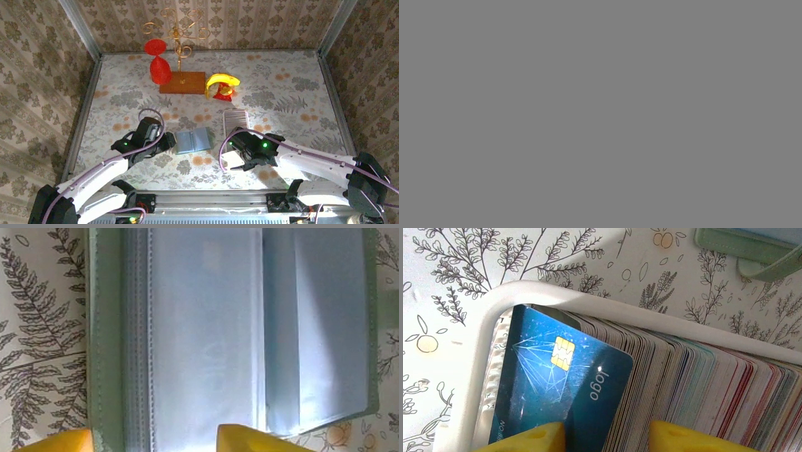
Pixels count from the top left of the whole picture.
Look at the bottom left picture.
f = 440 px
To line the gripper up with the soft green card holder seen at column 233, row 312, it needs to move 1.3 in right.
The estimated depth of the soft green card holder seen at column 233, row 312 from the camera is 6.8 in.
